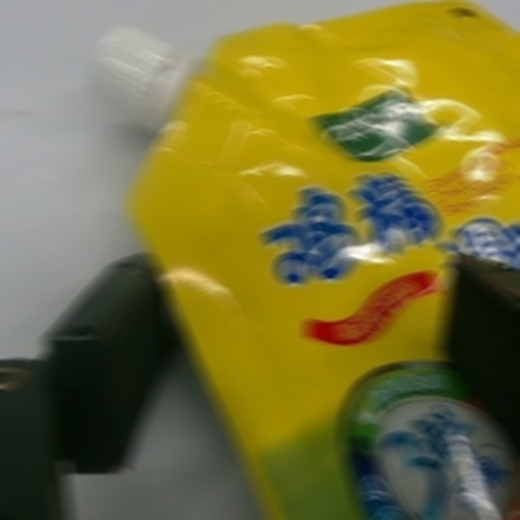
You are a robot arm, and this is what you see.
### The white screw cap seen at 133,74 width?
22 millimeters.

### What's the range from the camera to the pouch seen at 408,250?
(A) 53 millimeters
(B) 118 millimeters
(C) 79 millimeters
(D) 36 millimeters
B

